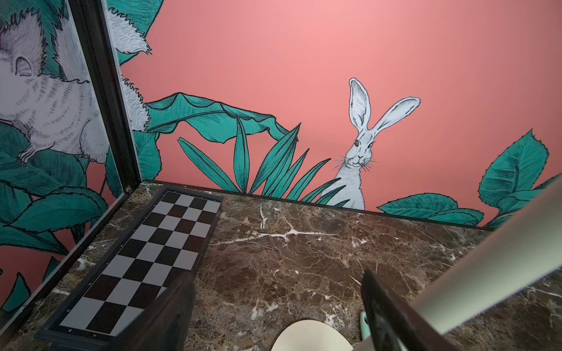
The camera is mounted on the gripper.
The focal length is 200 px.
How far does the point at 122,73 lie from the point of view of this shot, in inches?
The point at 122,73 sits about 14.6 in away.

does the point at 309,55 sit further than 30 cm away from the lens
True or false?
True

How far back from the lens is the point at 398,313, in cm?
That's 6.8 cm.

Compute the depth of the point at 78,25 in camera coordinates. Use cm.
Estimated at 30.6 cm.

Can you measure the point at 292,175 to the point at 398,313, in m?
The distance is about 0.438 m.

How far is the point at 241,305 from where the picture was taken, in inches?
About 11.7 in from the camera.

